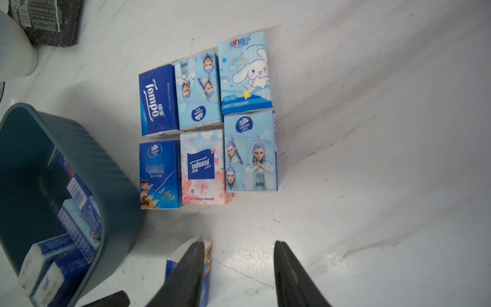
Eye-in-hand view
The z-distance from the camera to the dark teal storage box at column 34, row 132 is 26cm.
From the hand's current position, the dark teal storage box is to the left.
